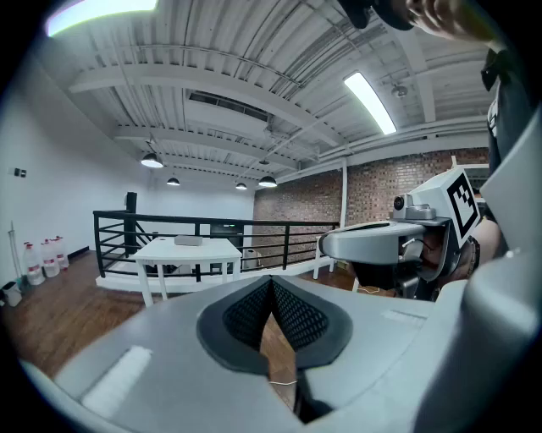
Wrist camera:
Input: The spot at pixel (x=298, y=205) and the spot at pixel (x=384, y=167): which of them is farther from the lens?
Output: the spot at pixel (x=298, y=205)
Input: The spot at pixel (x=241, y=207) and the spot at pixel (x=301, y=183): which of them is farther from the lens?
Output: the spot at pixel (x=241, y=207)
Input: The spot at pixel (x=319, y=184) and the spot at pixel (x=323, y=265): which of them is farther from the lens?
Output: the spot at pixel (x=319, y=184)
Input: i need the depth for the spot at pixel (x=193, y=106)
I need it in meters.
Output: 1.45 m
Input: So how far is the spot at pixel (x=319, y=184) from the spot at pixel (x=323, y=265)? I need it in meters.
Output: 2.26 m
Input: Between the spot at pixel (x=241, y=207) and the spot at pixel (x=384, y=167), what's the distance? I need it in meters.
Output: 6.45 m
